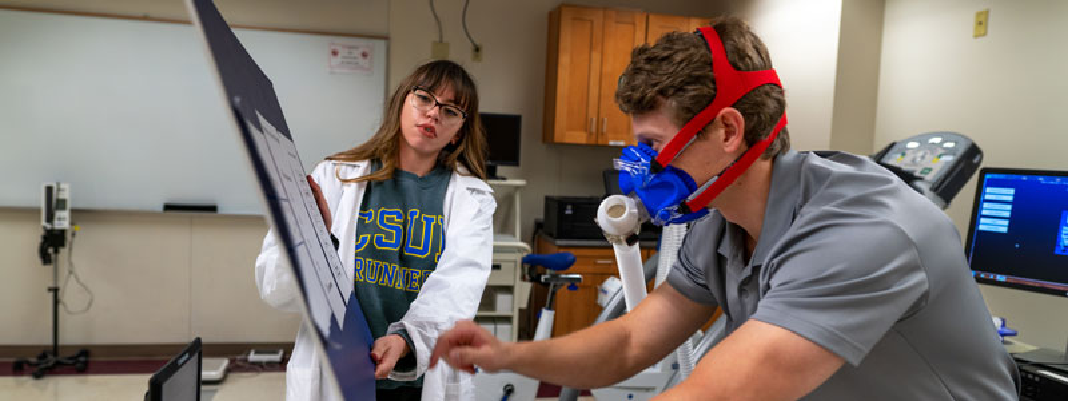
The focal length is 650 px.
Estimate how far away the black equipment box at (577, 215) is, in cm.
411.7
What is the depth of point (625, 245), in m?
1.17
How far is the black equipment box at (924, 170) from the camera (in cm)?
210.2
